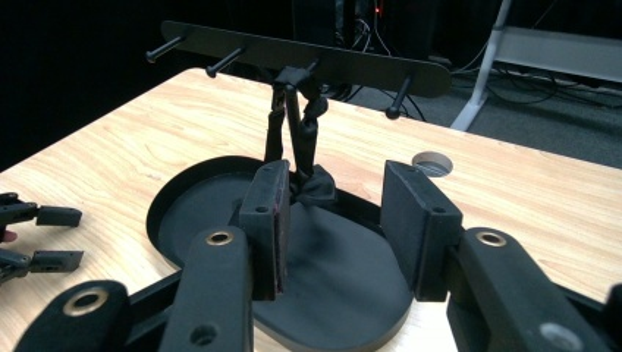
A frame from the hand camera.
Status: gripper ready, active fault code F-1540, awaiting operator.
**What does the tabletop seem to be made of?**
It seems to be made of light wood or a wood-look laminate.

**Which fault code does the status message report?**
The status message reports fault code F-1540.

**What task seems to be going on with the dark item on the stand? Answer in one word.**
Hanging

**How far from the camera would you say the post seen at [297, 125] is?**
9.5 inches

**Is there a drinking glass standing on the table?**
No, there is no drinking glass on the table.

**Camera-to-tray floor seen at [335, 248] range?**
12.7 inches

